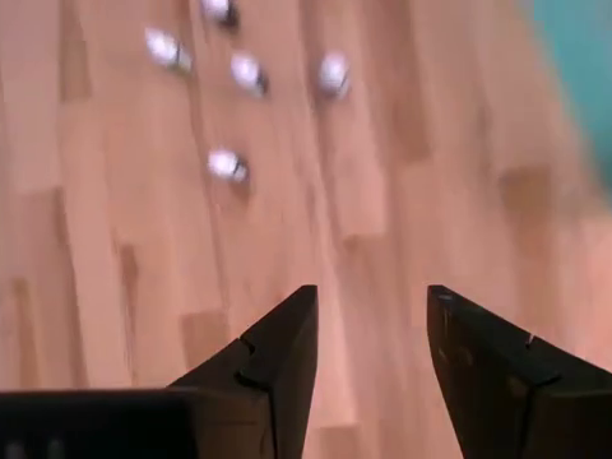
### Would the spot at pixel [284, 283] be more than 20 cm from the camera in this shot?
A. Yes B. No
A. Yes

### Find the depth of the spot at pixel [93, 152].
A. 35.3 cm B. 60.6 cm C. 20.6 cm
A. 35.3 cm

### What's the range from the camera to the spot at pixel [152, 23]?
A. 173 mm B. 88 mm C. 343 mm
C. 343 mm

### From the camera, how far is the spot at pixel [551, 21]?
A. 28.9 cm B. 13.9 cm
A. 28.9 cm

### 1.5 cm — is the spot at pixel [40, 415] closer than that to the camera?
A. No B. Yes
A. No

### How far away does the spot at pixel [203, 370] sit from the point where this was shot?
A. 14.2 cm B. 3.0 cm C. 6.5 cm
C. 6.5 cm

